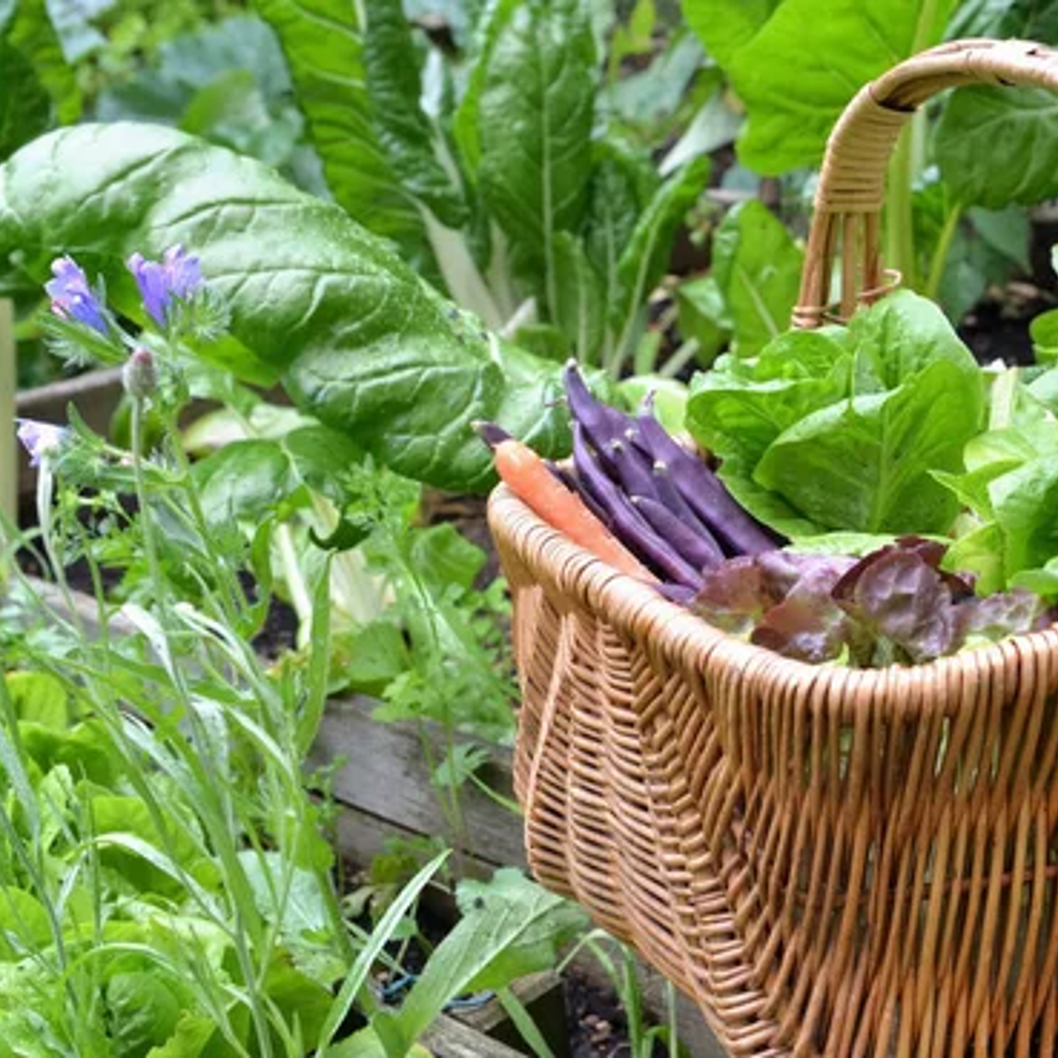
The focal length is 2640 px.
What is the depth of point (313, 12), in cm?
160.7
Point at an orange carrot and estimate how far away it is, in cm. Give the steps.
Location: (554, 500)
Endpoints: (474, 425), (655, 577)
Size in pixels = √((655 − 474)² + (577 − 425)²) = 236 px
Real size ≈ 9.0 cm
Depth = focal length × real size ÷ size in pixels = 2640 × 9.0 ÷ 236 = 100.7 cm
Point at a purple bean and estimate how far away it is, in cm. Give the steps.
Location: (629, 520)
Endpoints: (577, 422), (689, 586)
Size in pixels = √((689 − 577)² + (586 − 422)²) = 199 px
Real size ≈ 7.6 cm
Depth = focal length × real size ÷ size in pixels = 2640 × 7.6 ÷ 199 = 100.8 cm
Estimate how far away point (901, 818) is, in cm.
87.7
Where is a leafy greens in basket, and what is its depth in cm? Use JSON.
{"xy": [993, 460], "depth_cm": 97.5}
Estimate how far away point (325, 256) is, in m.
1.208
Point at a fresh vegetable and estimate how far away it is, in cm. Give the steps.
Location: (282, 291)
Endpoints: (18, 153), (563, 445)
Size in pixels = √((563 − 18)² + (445 − 153)²) = 618 px
Real size ≈ 28.6 cm
Depth = focal length × real size ÷ size in pixels = 2640 × 28.6 ÷ 618 = 122.2 cm
